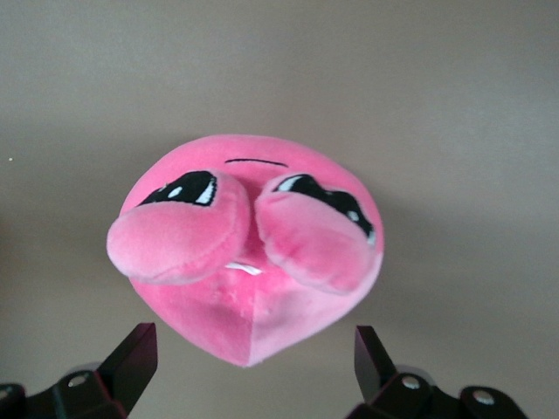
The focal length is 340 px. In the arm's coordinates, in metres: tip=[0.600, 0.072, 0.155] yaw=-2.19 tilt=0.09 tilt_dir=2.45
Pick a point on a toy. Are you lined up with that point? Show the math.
Toy: pixel (230, 237)
Spot straight below the gripper: (261, 316)
Error right in the image ≈ -0.007 m
Error up in the image ≈ 0.056 m
Image right, in the arm's axes = (cos(yaw), sin(yaw)) = (cos(-2.19), sin(-2.19)) = (-0.580, -0.814)
Image up, in the arm's axes = (-sin(yaw), cos(yaw)) = (0.814, -0.580)
Move = error right · image right + error up · image up = -0.007 · (-0.580, -0.814) + 0.056 · (0.814, -0.580) = (0.050, -0.027) m
New position = tip + move = (0.600, 0.072) + (0.050, -0.027) = (0.650, 0.045) m
Length of the move = √(0.050² + (-0.027)²) = 0.057 m
Lined up (within 0.02 m)? 0.057 ≥ 0.02, so no
